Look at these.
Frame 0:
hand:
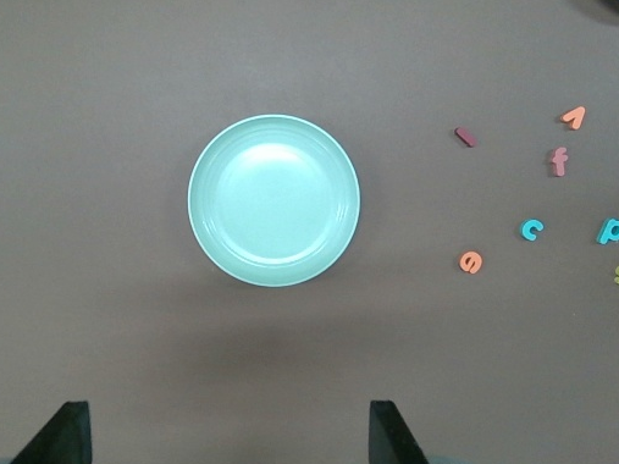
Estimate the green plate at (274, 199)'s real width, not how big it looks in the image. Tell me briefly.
About 0.198 m across.
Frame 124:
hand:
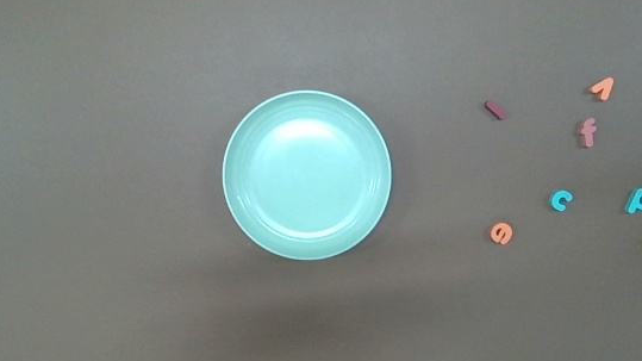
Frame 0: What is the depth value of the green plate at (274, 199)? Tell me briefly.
About 0.561 m from the camera.
